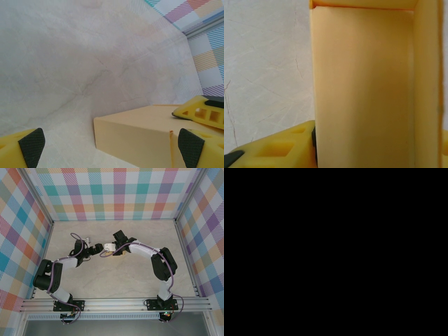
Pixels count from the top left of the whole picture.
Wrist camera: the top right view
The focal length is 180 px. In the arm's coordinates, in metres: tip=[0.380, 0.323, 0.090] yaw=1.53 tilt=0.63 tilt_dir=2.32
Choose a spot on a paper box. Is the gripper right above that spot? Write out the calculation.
Paper box: pixel (368, 71)
Where the gripper would land: (364, 131)
Offset right in the picture ~ -0.011 m (measured in the arm's xy plane; from this camera angle, the point appears right of the landing spot)
Offset up in the picture ~ 0.033 m
Picture right, in the arm's axes = (cos(yaw), sin(yaw)) = (cos(1.53), sin(1.53)) = (0.041, 0.999)
Picture up, in the arm's axes = (-sin(yaw), cos(yaw)) = (-0.999, 0.041)
Move = offset right * picture right + offset up * picture up = -0.011 * (0.041, 0.999) + 0.033 * (-0.999, 0.041) = (-0.033, -0.010) m
Target = tip + move = (0.380, 0.323) + (-0.033, -0.010) = (0.347, 0.313) m
Distance to move = sqrt((-0.033)**2 + (-0.010)**2) = 0.034 m
Lined up (within 0.02 m)? 0.034 >= 0.02, so no
